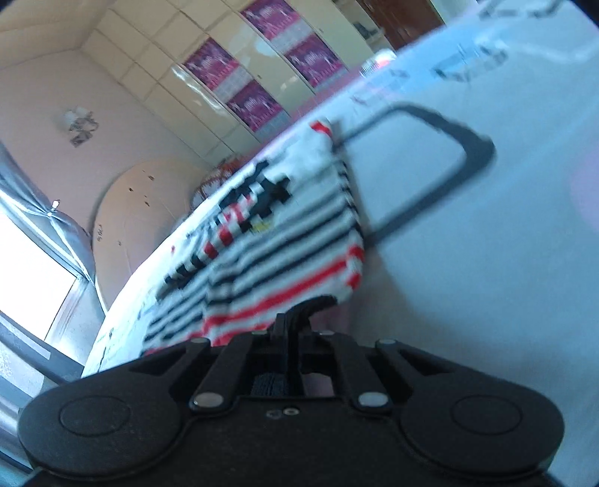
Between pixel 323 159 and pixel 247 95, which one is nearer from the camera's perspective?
pixel 323 159

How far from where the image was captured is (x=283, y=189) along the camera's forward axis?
1.292ft

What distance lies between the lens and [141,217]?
167.9 centimetres

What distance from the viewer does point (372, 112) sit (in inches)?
15.34

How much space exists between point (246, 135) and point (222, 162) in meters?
0.392

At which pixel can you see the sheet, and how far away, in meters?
[487, 262], 0.141 meters

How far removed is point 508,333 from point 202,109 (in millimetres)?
2970

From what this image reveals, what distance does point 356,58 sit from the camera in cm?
214.8

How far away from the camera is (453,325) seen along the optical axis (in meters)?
0.139

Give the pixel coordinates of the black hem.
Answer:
(311, 305)

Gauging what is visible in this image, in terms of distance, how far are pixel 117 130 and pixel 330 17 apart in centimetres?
219.0

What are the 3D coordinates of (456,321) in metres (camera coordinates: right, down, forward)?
(0.094, 0.038, 0.139)

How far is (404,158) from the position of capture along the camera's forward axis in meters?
0.264

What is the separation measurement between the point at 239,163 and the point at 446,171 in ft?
7.258

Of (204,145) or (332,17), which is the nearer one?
(332,17)

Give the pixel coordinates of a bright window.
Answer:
[23,277]

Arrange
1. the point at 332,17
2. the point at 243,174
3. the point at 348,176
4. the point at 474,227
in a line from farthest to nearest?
1. the point at 332,17
2. the point at 243,174
3. the point at 348,176
4. the point at 474,227

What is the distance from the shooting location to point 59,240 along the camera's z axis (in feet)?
3.780

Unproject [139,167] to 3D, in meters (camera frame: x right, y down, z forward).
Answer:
(-1.203, -0.693, 1.867)

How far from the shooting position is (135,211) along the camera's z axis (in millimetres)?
1653
